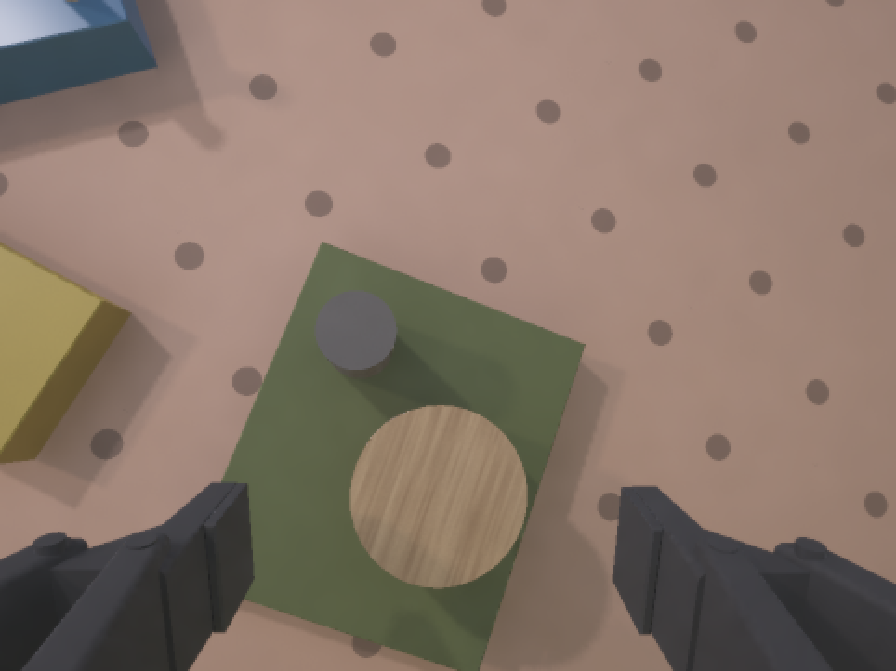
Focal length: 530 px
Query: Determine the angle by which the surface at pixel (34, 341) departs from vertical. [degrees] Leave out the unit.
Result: 90
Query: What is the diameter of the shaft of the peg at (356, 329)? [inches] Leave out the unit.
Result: 0.9
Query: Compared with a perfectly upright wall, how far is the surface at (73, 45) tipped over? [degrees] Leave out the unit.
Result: 0
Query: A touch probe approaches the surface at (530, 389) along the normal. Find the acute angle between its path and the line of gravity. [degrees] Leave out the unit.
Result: 0
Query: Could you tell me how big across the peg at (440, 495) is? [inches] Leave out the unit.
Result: 1.9
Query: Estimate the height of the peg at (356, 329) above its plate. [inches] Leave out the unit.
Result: 1.2
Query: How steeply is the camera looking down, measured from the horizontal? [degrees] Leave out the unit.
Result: 78
